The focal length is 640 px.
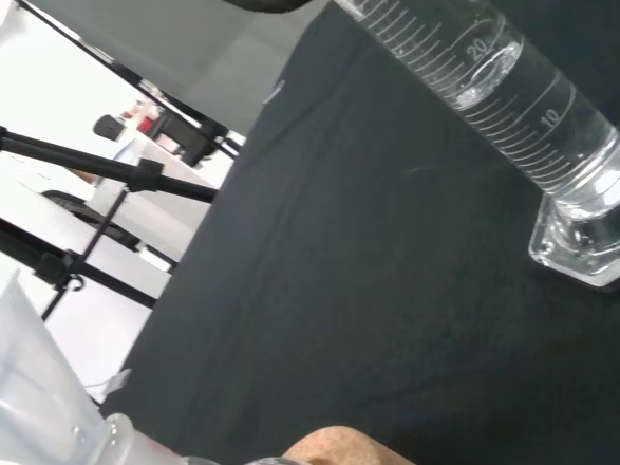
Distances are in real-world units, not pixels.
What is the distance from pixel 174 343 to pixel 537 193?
34.6 cm

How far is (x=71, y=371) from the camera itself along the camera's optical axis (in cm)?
15.2

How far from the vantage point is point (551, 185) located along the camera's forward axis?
19.3cm

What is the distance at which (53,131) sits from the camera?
18.312 ft

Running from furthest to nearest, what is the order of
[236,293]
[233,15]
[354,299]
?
[233,15], [236,293], [354,299]

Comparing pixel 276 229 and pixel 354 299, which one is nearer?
pixel 354 299

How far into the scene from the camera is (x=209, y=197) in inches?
30.84

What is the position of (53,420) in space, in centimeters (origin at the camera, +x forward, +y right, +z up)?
(14.4, -5.6, -4.1)

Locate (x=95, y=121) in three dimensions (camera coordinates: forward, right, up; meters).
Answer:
(5.610, -1.839, 0.960)

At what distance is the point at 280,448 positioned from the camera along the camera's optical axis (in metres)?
0.280

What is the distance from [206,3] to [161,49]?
25.7 centimetres

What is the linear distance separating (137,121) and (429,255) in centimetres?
556.3

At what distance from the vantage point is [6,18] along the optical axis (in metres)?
5.359

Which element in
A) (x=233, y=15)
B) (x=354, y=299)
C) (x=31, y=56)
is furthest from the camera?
(x=31, y=56)

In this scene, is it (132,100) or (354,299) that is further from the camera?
(132,100)

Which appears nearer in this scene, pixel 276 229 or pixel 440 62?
pixel 440 62

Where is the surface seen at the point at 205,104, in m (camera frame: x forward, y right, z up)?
(2.106, -0.339, 0.418)

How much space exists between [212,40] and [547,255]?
1.789 meters

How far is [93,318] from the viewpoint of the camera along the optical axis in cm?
201.3

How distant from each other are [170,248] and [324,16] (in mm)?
2033

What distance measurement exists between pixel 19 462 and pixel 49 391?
1.5cm

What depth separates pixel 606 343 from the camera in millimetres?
173

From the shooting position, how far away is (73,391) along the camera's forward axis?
0.493 ft
